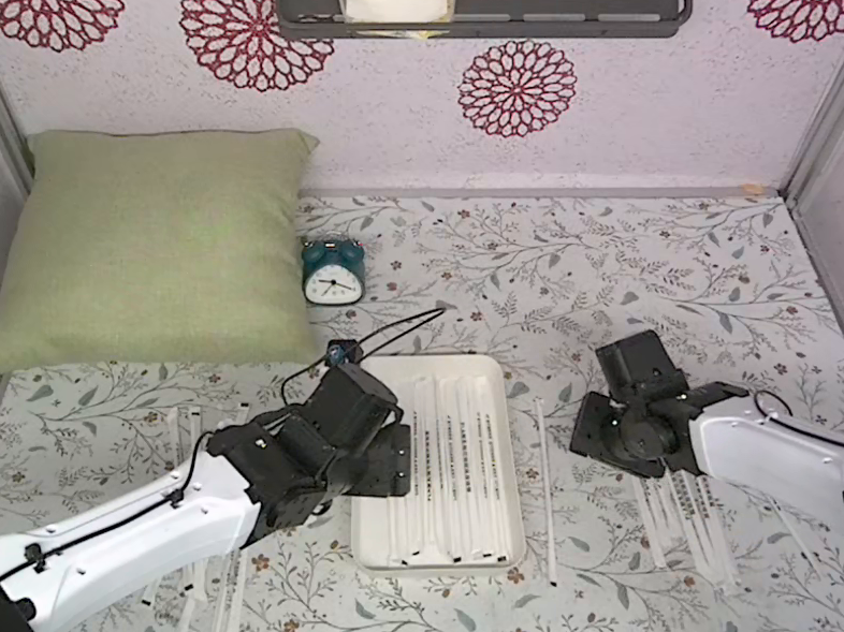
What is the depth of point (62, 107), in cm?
115.1
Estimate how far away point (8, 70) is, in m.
1.10
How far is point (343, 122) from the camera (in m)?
1.20
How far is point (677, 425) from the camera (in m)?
0.68
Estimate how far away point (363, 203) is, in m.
1.24
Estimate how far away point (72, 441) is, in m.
0.97
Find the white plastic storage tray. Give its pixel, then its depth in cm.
(462, 511), 91.4 cm
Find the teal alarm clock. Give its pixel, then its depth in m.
(334, 272), 1.069 m
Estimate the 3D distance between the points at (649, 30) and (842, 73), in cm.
36.1
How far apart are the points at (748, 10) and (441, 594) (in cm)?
84.0
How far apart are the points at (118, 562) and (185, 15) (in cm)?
76.6
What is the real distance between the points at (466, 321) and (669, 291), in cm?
29.5
